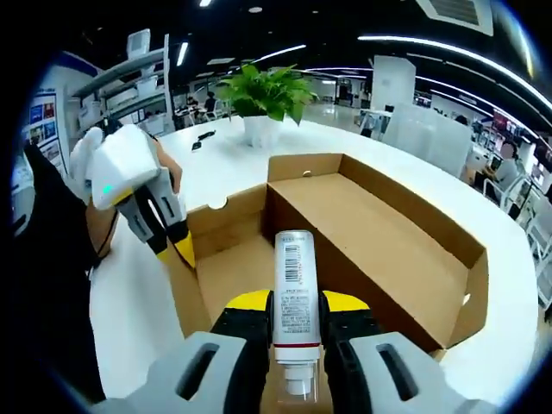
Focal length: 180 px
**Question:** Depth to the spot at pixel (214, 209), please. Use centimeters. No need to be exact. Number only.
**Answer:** 23

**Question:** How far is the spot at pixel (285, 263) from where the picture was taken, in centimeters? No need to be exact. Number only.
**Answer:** 12

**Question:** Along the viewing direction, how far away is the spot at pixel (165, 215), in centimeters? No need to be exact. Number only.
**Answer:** 18

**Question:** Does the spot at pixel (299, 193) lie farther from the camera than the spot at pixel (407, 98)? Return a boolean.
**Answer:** false

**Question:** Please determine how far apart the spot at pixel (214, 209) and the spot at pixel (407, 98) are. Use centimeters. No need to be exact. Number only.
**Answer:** 554

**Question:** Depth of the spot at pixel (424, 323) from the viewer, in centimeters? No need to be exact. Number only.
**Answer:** 10

